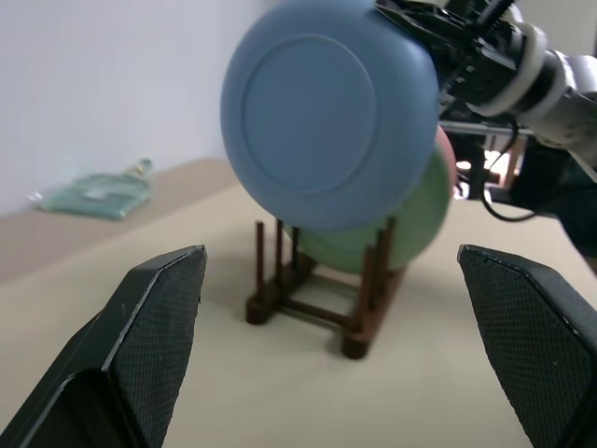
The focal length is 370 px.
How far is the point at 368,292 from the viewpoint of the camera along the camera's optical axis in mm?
319

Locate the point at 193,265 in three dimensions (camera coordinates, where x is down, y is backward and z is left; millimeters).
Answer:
(10, -93, 27)

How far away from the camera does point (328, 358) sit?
0.997ft

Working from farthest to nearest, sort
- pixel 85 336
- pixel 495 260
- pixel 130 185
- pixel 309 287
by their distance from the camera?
pixel 130 185 > pixel 309 287 > pixel 495 260 > pixel 85 336

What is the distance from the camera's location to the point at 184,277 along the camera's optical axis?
0.283ft

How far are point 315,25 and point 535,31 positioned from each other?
16.6 centimetres

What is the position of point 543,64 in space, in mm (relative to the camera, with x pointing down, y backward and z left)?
(-121, -270, -182)

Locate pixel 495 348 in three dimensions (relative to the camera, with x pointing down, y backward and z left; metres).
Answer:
(0.028, -0.084, -0.045)

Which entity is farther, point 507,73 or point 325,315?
point 325,315

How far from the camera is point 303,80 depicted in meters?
0.236

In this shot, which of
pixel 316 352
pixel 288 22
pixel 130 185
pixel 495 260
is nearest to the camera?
pixel 495 260

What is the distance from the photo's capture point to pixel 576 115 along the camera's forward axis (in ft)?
0.931

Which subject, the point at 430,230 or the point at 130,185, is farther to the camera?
the point at 130,185

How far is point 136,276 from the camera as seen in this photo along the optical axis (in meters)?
0.074

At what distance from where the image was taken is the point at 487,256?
8.7cm

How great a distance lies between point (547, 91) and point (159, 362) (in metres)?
0.326

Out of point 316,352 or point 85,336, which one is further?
point 316,352

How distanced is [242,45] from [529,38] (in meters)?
0.207

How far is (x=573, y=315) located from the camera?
0.209 feet

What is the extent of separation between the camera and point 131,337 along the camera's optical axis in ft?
0.204

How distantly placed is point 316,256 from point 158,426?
319 mm

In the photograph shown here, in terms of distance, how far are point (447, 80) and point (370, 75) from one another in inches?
2.80

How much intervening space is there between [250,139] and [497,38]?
19.2 centimetres
